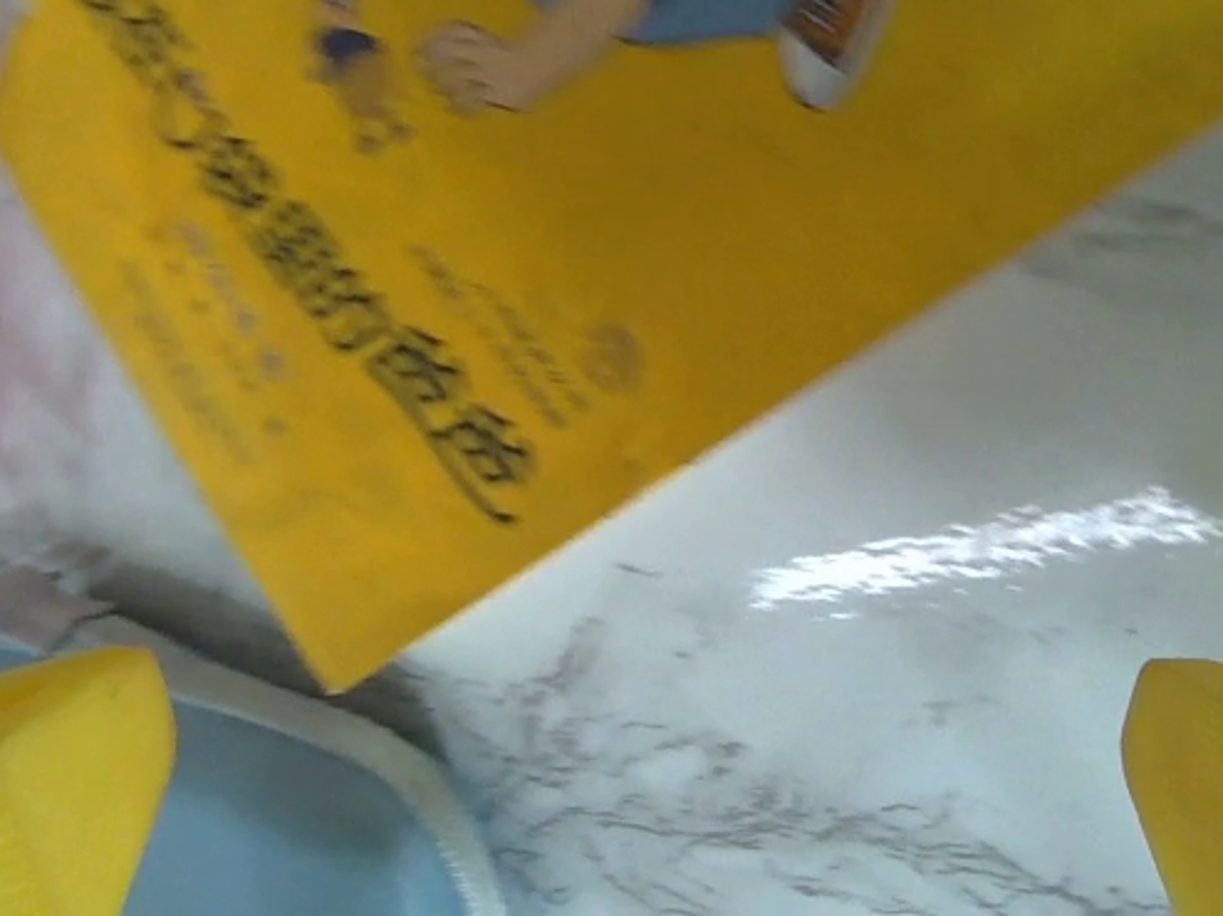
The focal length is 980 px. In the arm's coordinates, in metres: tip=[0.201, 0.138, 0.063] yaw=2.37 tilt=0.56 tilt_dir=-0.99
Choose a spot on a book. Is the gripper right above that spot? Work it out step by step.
Book: pixel (719, 50)
Where the gripper would land: (848, 491)
Offset right in the image ≈ -0.013 m
Offset up in the image ≈ 0.059 m
Image right, in the arm's axes = (cos(yaw), sin(yaw)) = (cos(2.37), sin(2.37)) = (-0.717, 0.697)
Image up, in the arm's axes = (-sin(yaw), cos(yaw)) = (-0.697, -0.717)
Move = offset right · image right + offset up · image up = -0.013 · (-0.717, 0.697) + 0.059 · (-0.697, -0.717) = (-0.032, -0.051) m
New position = tip + move = (0.201, 0.138) + (-0.032, -0.051) = (0.169, 0.087) m
Distance to move = √((-0.032)² + (-0.051)²) = 0.060 m
Lined up (within 0.02 m)? 0.060 ≥ 0.02, so no
